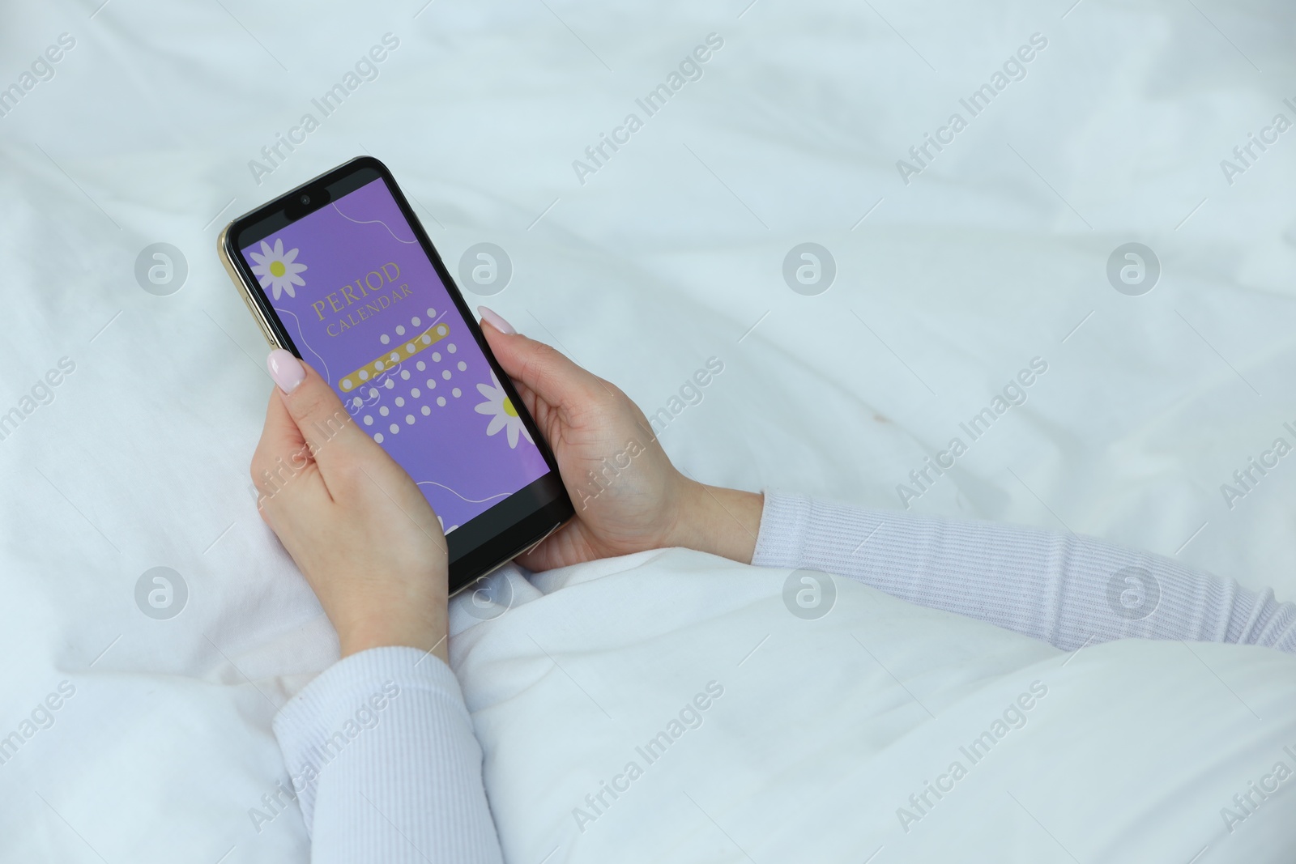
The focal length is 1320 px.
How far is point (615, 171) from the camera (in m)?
0.58
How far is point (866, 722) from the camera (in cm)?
37.2
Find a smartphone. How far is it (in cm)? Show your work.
Location: (401, 355)
Edge pixels: (284, 196), (533, 542)
Apparent span = sqrt((533 - 284)^2 + (542 - 196)^2) = 426 px
Real span: about 14.8 cm
Depth = focal length * real span / apparent span = 1320 * 14.8 / 426 = 45.9 cm
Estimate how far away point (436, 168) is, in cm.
57.2
